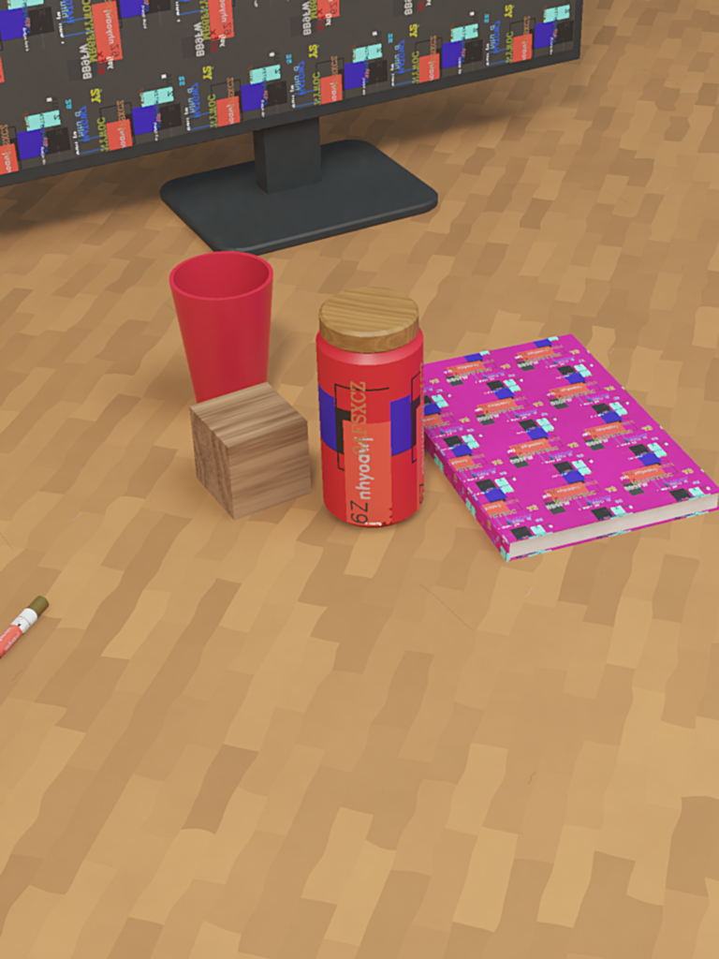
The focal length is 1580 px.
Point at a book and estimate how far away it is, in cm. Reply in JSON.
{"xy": [554, 449], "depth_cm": 107.2}
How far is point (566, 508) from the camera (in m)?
1.016
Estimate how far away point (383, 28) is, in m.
1.392
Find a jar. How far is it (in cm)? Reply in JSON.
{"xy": [371, 405], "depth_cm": 96.8}
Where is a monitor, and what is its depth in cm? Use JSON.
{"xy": [259, 83], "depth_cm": 136.2}
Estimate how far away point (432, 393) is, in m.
1.135
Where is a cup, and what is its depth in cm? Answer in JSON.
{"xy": [224, 324], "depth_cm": 108.6}
